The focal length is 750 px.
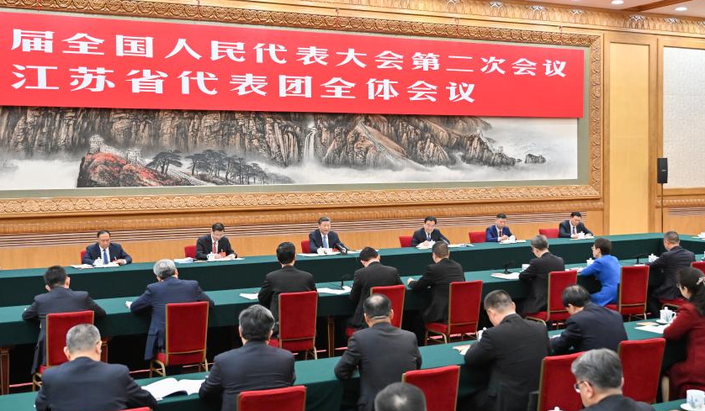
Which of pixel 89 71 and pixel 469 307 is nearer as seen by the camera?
pixel 469 307

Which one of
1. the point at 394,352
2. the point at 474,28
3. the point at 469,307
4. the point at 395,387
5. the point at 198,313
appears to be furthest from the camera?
the point at 474,28

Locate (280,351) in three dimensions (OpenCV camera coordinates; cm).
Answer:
(-37, 75, 386)

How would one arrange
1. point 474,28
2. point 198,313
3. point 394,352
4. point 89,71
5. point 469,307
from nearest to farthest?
point 394,352 < point 198,313 < point 469,307 < point 89,71 < point 474,28

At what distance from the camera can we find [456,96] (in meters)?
12.4

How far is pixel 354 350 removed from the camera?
4.05 metres

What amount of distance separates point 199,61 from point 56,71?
1.91 m

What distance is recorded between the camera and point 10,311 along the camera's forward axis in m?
6.00

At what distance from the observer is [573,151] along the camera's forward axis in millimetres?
13496

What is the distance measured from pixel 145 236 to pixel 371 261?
4578 millimetres

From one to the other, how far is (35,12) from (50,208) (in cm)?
253

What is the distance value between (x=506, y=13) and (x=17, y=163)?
818 centimetres

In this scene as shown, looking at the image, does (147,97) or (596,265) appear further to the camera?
(147,97)

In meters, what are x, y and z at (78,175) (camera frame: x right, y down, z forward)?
(-3.61, -0.40, 9.77)

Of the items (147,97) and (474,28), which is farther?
(474,28)

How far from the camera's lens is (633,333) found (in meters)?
5.35

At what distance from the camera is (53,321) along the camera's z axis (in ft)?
16.9

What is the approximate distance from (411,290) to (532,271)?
4.13 feet

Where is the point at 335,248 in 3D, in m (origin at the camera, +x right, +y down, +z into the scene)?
(-0.22, 0.55, 9.66)

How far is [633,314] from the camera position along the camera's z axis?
25.6 ft

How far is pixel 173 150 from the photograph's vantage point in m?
10.3

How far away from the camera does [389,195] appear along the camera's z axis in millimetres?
11877

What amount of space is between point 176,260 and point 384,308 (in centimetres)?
472
